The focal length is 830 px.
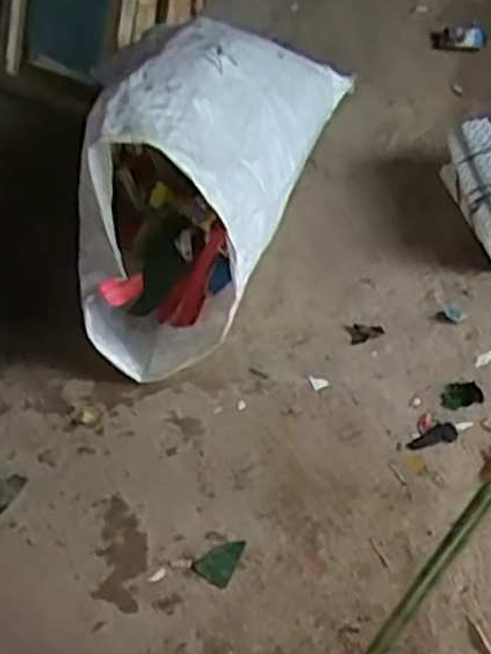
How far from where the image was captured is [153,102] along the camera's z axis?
3.885 feet

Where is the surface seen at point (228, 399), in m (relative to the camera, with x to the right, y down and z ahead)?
(-0.026, 0.112, 1.274)

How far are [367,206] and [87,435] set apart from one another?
0.91 metres

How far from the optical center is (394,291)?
4.647 feet

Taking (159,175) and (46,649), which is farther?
(159,175)

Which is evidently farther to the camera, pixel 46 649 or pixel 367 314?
pixel 367 314

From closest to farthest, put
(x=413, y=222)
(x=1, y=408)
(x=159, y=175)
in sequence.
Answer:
(x=1, y=408) < (x=159, y=175) < (x=413, y=222)

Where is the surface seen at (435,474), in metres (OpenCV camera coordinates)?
(0.266, 0.207, 1.141)

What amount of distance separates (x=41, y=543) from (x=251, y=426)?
0.34m

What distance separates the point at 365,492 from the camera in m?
1.15

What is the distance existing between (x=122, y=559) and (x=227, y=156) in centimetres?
59.6

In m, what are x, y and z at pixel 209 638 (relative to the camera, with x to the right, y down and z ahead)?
(-0.045, 0.389, 1.011)

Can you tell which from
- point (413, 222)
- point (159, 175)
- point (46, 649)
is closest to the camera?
point (46, 649)

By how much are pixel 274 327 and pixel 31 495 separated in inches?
17.83

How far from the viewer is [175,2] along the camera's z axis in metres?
2.25

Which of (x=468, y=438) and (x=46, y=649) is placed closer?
(x=46, y=649)

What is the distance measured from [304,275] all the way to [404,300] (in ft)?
0.58

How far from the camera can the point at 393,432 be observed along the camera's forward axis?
1206 millimetres

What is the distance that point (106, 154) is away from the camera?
1145mm

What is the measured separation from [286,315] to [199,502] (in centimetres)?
36.2

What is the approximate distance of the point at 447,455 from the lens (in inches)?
45.66

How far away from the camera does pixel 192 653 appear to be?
999mm

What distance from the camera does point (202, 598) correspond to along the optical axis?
3.453ft
